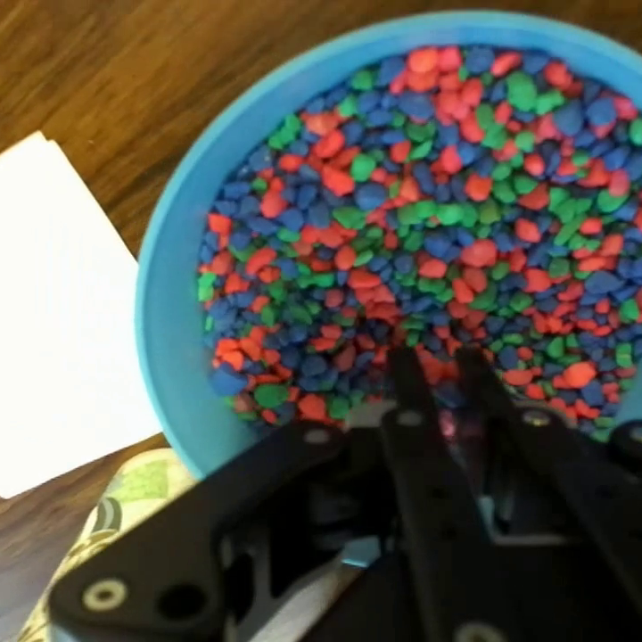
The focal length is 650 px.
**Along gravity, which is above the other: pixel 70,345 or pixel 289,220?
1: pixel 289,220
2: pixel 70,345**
1: pixel 289,220

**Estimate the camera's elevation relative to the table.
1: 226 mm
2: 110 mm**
1: 226 mm

